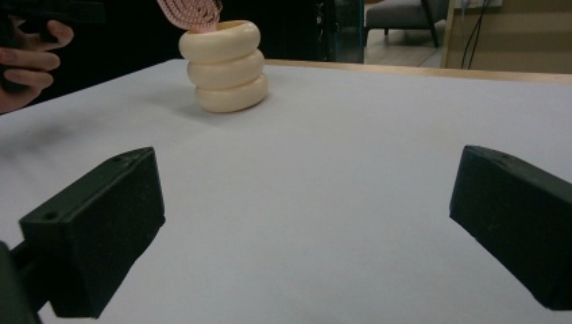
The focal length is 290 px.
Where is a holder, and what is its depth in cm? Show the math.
Position in the image: (224, 65)
Edges: (187, 73), (263, 60)
Apparent size = √((263 − 187)² + (73 − 60)²) = 77 px
Actual size ≈ 9.7 cm
Depth = focal length × actual size / apparent size = 290 × 9.7 / 77 = 36.5 cm
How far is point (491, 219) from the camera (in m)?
0.08
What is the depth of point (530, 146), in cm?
23.4
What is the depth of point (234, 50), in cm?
34.4
